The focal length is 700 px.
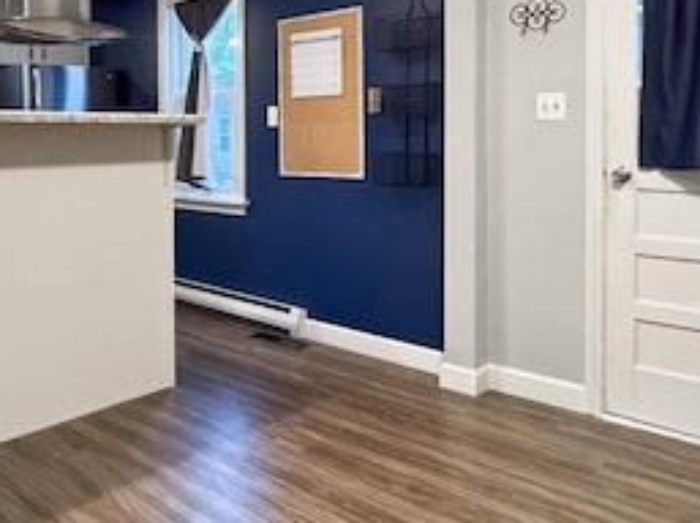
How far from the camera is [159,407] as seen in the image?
3099 millimetres

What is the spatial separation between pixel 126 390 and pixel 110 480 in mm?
697

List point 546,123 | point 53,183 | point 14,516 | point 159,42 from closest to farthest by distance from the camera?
point 14,516 → point 53,183 → point 546,123 → point 159,42

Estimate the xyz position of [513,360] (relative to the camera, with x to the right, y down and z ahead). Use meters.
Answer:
(0.71, 0.42, 3.52)

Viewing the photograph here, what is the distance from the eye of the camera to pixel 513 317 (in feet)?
11.4

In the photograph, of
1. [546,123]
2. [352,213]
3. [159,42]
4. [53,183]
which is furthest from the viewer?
[159,42]

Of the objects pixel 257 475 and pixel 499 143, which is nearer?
pixel 257 475

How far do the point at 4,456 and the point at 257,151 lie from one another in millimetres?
2418

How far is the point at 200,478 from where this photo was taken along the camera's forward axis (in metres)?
2.54

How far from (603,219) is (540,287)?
16.6 inches

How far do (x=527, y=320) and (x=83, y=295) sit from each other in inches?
78.4

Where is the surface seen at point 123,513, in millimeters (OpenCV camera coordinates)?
(-733, 769, 2284)

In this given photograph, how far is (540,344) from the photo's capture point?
342cm

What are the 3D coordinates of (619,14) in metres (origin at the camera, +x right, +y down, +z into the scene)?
(1.10, -1.05, 2.97)

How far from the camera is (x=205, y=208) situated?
4.80m

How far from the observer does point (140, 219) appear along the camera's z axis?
3.03 meters

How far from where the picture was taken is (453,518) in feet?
7.92

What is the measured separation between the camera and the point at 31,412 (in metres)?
2.77

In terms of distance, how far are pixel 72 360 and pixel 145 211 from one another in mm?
700

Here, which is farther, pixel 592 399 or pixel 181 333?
pixel 181 333

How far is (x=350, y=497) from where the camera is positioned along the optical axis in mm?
2497

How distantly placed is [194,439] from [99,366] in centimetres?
55

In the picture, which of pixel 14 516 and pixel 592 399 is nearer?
pixel 14 516
